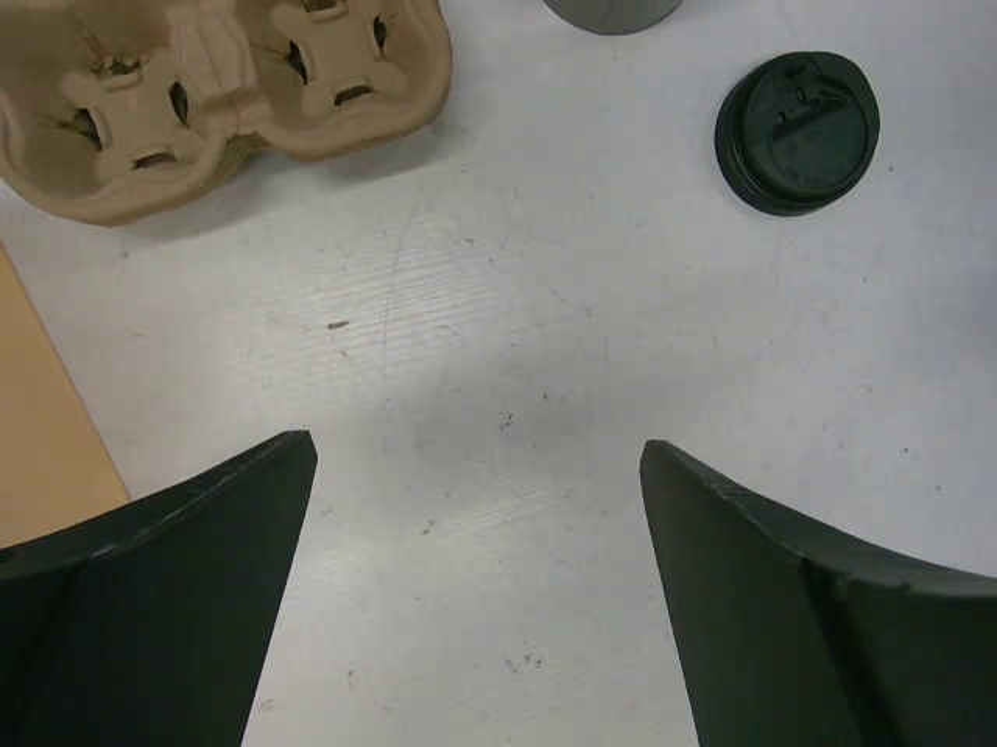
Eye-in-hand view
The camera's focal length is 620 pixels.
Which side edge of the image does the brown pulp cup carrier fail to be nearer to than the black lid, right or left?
Right

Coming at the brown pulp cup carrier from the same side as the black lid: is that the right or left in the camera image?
Right

